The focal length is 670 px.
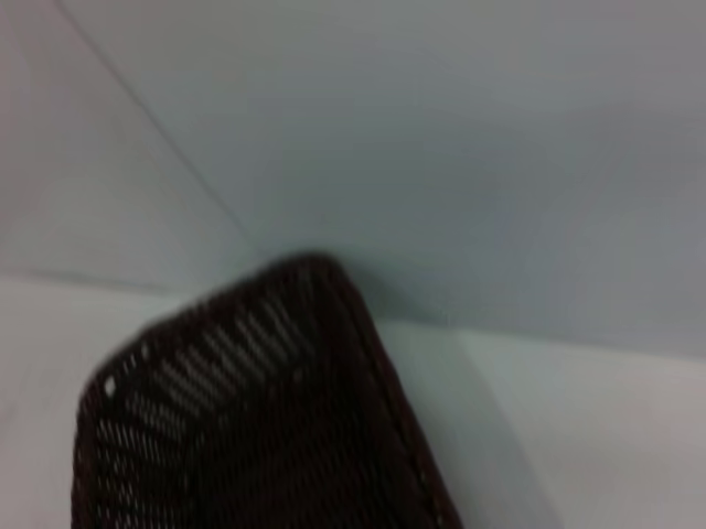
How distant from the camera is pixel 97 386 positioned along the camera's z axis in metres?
0.501

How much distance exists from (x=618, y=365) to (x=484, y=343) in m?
0.097

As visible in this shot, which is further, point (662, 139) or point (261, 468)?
point (261, 468)

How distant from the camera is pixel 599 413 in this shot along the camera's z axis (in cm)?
46.2

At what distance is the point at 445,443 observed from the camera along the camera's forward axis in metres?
0.491

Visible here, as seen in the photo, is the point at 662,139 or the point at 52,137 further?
the point at 52,137

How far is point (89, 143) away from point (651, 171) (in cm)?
36.1

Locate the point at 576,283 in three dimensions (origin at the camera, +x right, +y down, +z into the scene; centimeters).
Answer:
(13.5, 1.1, 42.0)

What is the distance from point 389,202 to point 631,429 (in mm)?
224

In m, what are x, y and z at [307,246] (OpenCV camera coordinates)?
(-0.039, -0.014, 0.485)

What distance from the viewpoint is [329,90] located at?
358mm

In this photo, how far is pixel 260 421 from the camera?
21.70 inches

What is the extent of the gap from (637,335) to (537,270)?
9.1 cm

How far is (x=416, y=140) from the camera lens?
361 millimetres

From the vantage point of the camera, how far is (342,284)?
1.538 ft

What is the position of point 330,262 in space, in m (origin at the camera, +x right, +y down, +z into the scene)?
(-0.022, -0.002, 0.480)

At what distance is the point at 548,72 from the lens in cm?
29.6

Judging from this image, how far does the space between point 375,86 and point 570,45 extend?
0.101 m

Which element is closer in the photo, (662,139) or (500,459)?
(662,139)

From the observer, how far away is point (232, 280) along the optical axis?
58.5cm

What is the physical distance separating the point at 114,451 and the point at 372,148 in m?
0.298
